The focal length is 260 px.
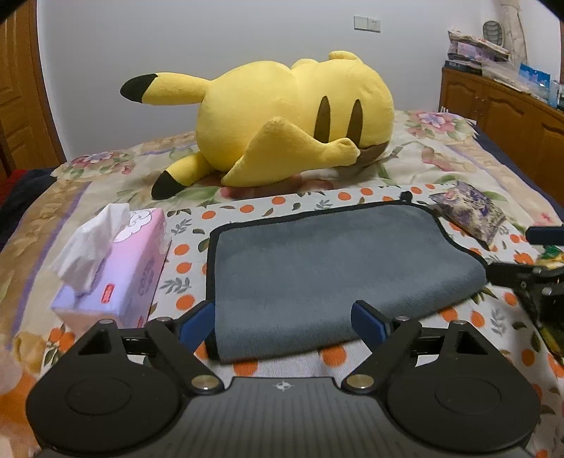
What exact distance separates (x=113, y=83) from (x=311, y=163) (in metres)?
1.453

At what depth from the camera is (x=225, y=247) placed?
0.300m

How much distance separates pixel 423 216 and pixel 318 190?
7.34 inches

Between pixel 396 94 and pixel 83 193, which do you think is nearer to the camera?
pixel 83 193

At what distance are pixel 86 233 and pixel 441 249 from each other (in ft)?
1.216

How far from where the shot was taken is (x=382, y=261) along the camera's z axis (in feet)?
0.882

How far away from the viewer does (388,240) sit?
0.298m

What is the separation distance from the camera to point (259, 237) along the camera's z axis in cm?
31.5

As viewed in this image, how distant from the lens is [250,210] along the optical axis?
14.89 inches

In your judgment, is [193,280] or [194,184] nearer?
[193,280]

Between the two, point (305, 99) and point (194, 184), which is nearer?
point (305, 99)

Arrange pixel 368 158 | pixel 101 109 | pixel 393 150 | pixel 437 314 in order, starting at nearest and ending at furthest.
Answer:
pixel 437 314, pixel 368 158, pixel 393 150, pixel 101 109

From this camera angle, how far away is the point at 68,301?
0.592 feet

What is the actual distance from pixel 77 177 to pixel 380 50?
65.06 inches

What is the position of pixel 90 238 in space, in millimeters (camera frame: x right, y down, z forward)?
(-168, -5, 182)

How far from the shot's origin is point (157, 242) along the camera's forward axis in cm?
27.7

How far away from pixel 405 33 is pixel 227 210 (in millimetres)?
1678

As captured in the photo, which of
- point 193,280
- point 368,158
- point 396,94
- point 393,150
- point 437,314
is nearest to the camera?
point 437,314

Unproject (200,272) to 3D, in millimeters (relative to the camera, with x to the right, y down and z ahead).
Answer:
(-96, 32, 287)

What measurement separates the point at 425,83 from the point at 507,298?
1.745m

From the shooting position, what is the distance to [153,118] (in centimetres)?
126.4

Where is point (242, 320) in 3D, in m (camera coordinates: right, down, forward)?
(-0.035, 0.063, 0.212)

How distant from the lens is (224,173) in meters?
0.500
